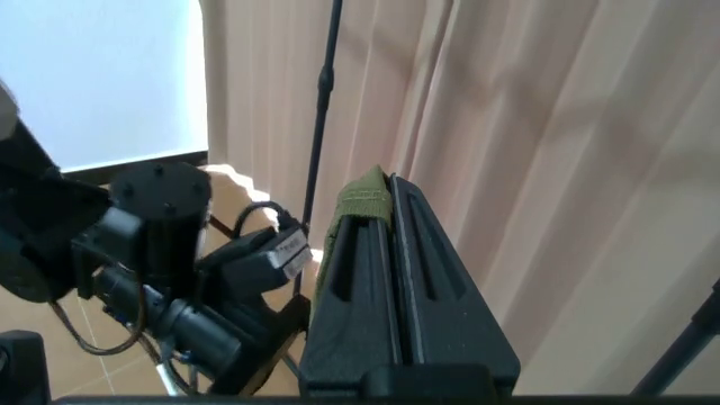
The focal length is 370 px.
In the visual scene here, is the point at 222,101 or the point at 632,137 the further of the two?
the point at 222,101

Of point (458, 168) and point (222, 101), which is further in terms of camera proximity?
point (222, 101)

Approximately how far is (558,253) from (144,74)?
1713mm

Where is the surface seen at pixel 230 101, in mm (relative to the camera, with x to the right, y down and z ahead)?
(-472, -386, 1382)

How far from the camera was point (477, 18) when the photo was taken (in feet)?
2.320

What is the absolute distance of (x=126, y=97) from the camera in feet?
5.225

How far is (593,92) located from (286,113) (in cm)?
84.9

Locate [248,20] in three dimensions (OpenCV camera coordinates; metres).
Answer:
(-0.338, -0.579, 1.150)

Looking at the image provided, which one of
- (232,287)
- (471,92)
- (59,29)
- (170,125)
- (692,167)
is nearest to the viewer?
(232,287)

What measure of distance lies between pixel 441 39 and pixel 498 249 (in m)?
0.493

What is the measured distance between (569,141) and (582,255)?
23.9cm

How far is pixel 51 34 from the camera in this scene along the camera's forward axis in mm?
1327

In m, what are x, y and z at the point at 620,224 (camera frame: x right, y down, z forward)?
(0.501, 0.039, 0.681)

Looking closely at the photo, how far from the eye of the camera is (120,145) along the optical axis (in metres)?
1.695

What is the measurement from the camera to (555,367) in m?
0.882

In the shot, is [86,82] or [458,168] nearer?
[458,168]

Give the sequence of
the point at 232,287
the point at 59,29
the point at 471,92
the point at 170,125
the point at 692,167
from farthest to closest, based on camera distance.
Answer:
the point at 170,125 > the point at 59,29 > the point at 471,92 > the point at 692,167 > the point at 232,287

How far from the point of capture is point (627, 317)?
0.740 metres

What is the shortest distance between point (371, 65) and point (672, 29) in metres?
0.557

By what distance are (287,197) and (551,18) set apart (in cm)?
97.7

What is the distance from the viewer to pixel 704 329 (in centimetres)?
37.9

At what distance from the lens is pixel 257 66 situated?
47.32 inches

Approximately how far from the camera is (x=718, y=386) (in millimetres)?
679
